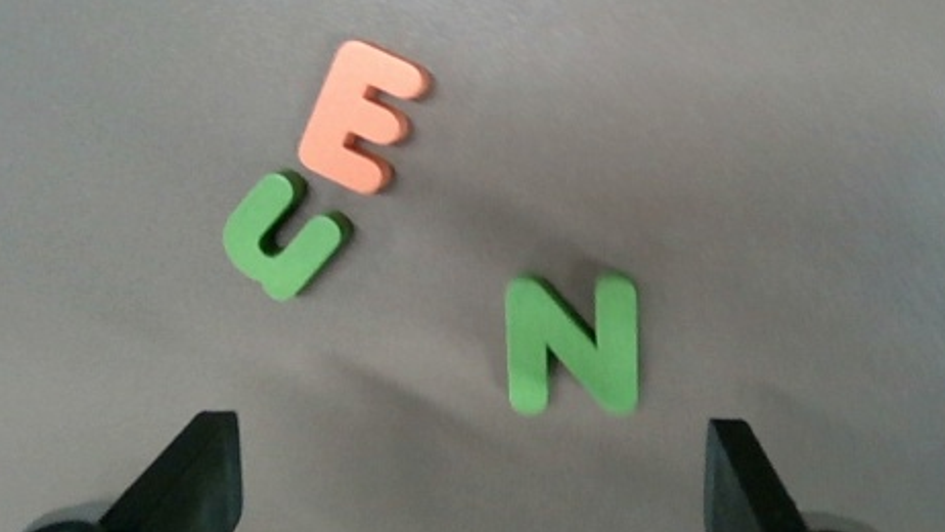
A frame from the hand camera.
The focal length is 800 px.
Input: In the camera image, is it false that the small green letter near (547,330) isn't on the orange letter near (365,70)'s right?
Output: yes
Input: Using column numbers that increase to the right, is the column of the orange letter near (365,70) the smaller number compared with the small green letter near (547,330)?
Output: yes
